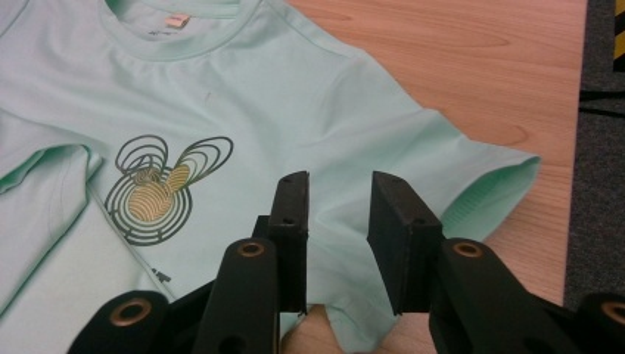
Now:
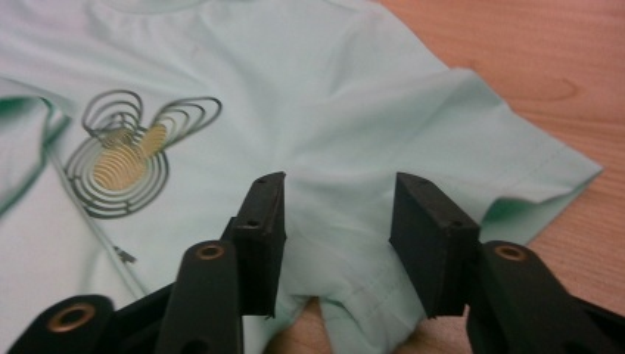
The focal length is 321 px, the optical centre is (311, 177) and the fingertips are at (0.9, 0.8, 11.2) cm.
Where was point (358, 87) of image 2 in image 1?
[347, 127]
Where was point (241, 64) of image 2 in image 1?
[248, 106]
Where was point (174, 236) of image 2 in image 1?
[200, 258]
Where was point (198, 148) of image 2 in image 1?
[216, 184]
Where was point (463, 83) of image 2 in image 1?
[431, 121]
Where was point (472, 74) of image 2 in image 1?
[438, 114]
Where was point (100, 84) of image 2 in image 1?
[129, 128]
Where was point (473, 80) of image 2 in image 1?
[439, 118]
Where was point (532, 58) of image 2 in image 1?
[492, 106]
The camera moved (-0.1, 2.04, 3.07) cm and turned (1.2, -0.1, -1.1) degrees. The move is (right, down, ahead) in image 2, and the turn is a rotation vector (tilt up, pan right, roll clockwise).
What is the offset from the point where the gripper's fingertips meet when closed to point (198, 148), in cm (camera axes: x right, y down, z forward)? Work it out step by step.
Same point in image 1: (216, 184)
Lens distortion: small
With the camera's turn undone = (216, 184) rotated by (-1.2, 0.1, 1.1) degrees = (216, 189)
Parallax in y = 189 - 148 = 41 px
Pixels from centre = 189 - 177 = 12 px
Depth = (focal length * move down - pixels from centre * move ahead) / parallax = (321 * 2.04 - 12 * 3.07) / 41 = (654.84 - 36.84) / 41 = 618 / 41 = 15.1 cm
Right of the camera = (x - centre x) * depth / focal length = (198 - 311) * 15.1 / 321 = -5.3 cm
Down from the camera = (y - centre y) * depth / focal length = (148 - 177) * 15.1 / 321 = -1.4 cm
Offset = (right, down, depth) - fingertips = (-5.3, -1.4, 15.1) - (0.9, 0.8, 11.2) = (-6.2, -2.2, 3.9) cm
Between the fingers? no
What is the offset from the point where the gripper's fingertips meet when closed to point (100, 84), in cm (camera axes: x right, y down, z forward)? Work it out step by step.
Same point in image 1: (129, 128)
Lens distortion: small
With the camera's turn undone = (129, 128) rotated by (-1.2, 0.1, 1.1) degrees = (131, 131)
Parallax in y = 131 - 84 = 47 px
Pixels from centre = 131 - 177 = -46 px
Depth = (focal length * move down - pixels from centre * move ahead) / parallax = (321 * 2.04 - (-46) * 3.07) / 47 = (654.84 - (-141.22)) / 47 = 796.06 / 47 = 16.9 cm
Right of the camera = (x - centre x) * depth / focal length = (100 - 311) * 16.9 / 321 = -11.1 cm
Down from the camera = (y - centre y) * depth / focal length = (84 - 177) * 16.9 / 321 = -4.9 cm
Offset = (right, down, depth) - fingertips = (-11.1, -4.9, 16.9) - (0.9, 0.8, 11.2) = (-12.0, -5.7, 5.7) cm
Between the fingers? no
